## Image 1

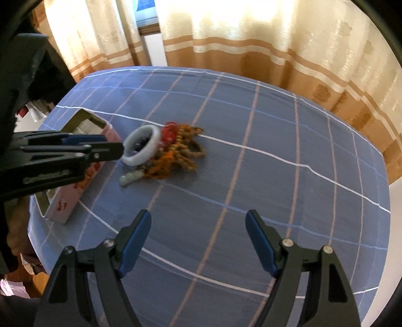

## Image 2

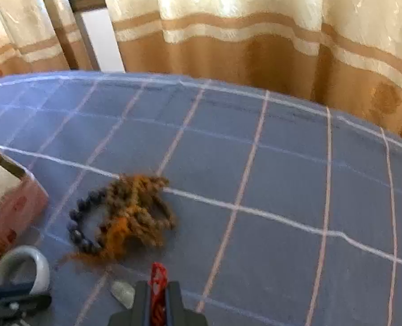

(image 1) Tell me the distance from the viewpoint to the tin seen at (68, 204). About 183 millimeters from the camera.
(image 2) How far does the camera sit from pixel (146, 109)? Estimated at 366 millimeters.
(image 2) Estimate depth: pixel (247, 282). Close to 206 millimeters.
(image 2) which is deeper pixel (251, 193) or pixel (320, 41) I think pixel (320, 41).
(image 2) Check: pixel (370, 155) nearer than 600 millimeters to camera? yep
